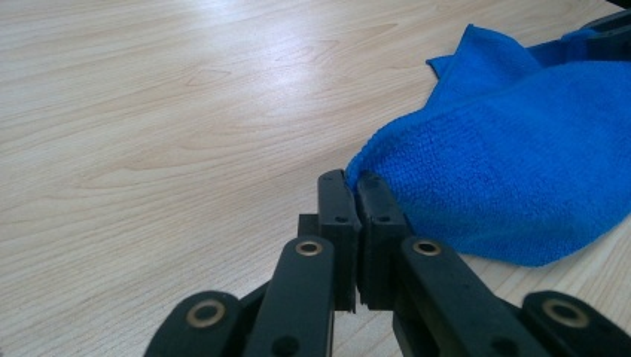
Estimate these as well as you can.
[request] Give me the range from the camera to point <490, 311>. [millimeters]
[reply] Somewhere near 52 mm.
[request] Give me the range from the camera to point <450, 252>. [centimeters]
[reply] Depth: 6.9 cm.
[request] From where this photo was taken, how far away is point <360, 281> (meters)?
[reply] Roughly 0.082 m from the viewpoint.
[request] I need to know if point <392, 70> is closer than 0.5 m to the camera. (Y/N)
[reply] Y
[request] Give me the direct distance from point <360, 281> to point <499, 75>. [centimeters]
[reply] Straight line: 24.3 cm.
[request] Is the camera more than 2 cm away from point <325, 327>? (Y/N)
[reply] Y
